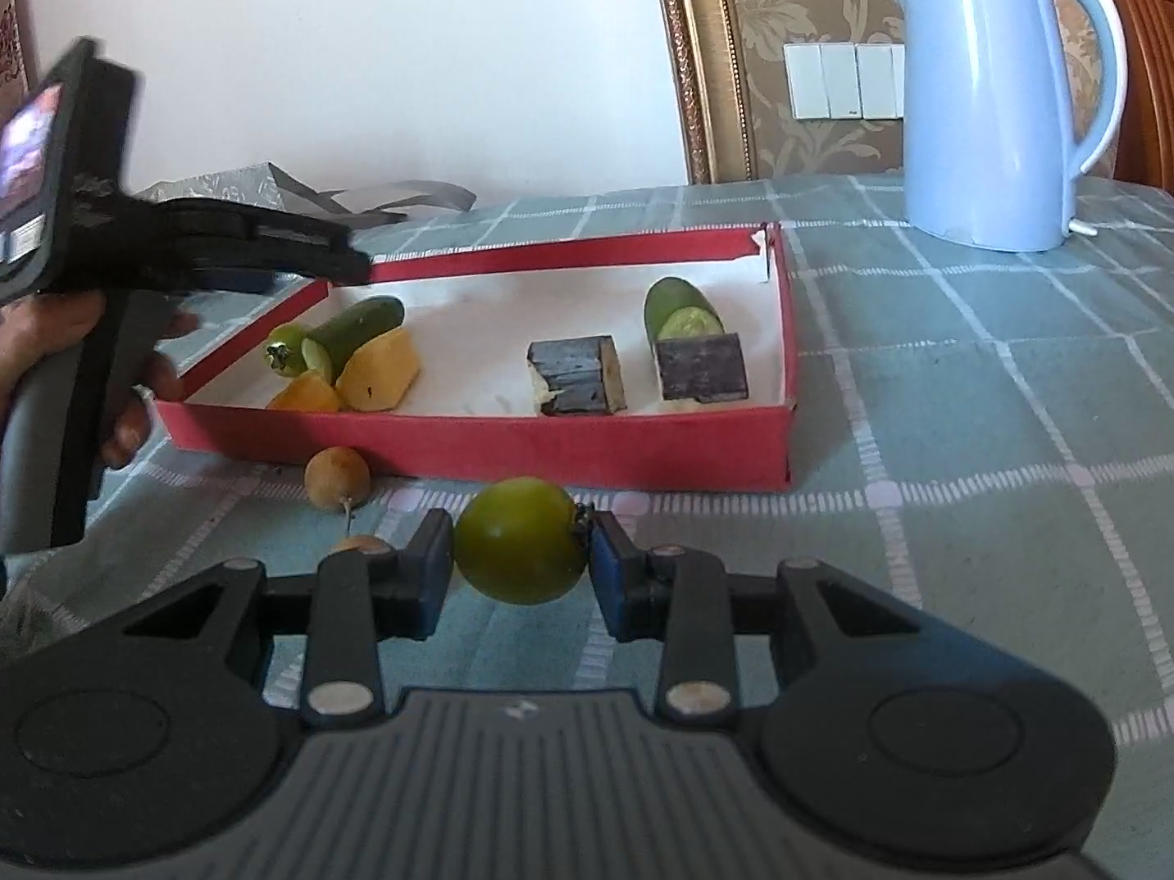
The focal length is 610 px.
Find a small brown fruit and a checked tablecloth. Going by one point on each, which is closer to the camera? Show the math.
Small brown fruit: pixel (338, 477), depth: about 23.0 cm
Checked tablecloth: pixel (989, 446), depth: about 18.1 cm
Comparison: 18.1 < 23.0
Closer to the camera: checked tablecloth
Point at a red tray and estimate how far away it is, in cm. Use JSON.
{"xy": [506, 442], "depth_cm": 21.5}
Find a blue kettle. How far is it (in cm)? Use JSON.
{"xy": [1002, 94], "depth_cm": 29.2}
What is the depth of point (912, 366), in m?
0.241
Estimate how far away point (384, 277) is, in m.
0.427
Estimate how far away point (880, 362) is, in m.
0.251
